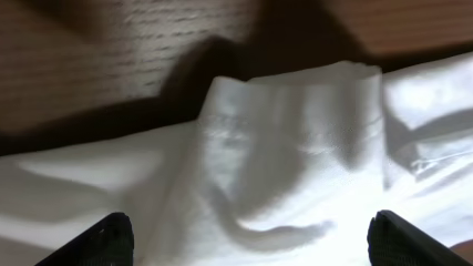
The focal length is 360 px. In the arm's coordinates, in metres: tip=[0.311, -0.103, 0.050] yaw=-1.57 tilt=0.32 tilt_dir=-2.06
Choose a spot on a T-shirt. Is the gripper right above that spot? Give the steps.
T-shirt: pixel (295, 146)
Going straight down, the gripper lands at: (218, 140)
Error right in the picture ≈ 0.027 m
Error up in the picture ≈ -0.006 m
Picture right, in the arm's axes = (cos(yaw), sin(yaw)) = (cos(-1.57), sin(-1.57)) = (0.001, -1.000)
Picture up, in the arm's axes = (-sin(yaw), cos(yaw)) = (1.000, 0.001)
Move = error right × picture right + error up × picture up = 0.027 × (0.001, -1.000) + (-0.006) × (1.000, 0.001) = (-0.006, -0.027) m
Target = tip + move = (0.311, -0.103) + (-0.006, -0.027) = (0.305, -0.130) m
Distance to move = √((-0.006)² + (-0.027)²) = 0.028 m
Lined up (within 0.02 m)? 0.028 ≥ 0.02, so no
